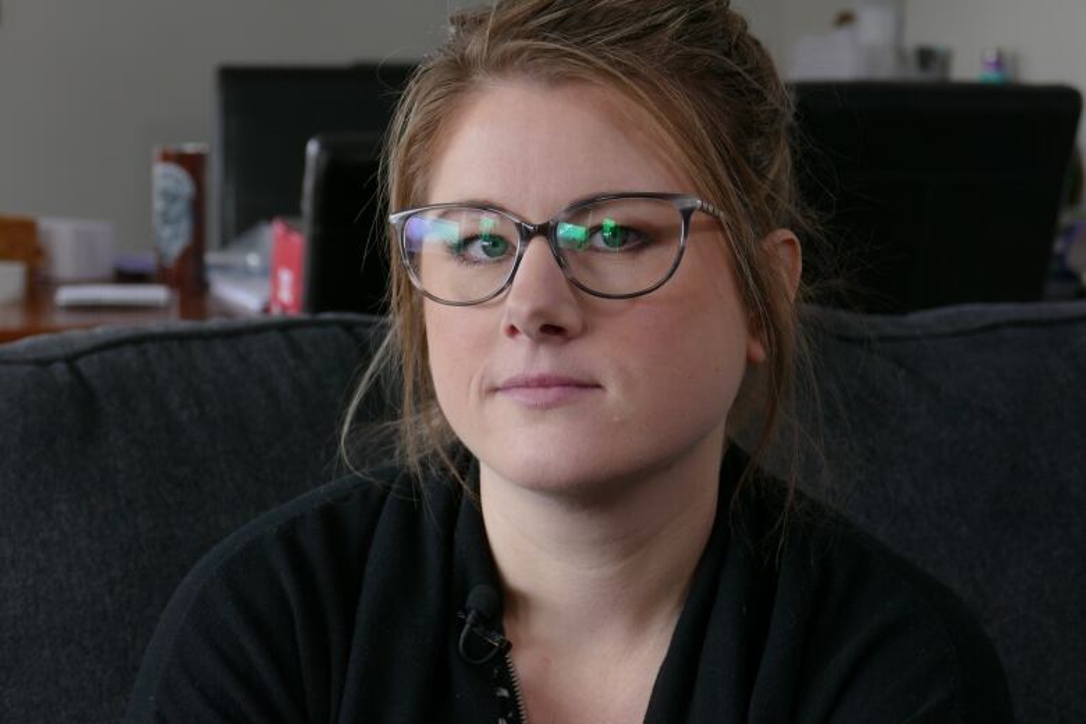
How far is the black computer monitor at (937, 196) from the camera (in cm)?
162.2
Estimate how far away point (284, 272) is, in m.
1.78
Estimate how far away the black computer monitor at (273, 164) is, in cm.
237.4
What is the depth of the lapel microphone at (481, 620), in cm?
107.9
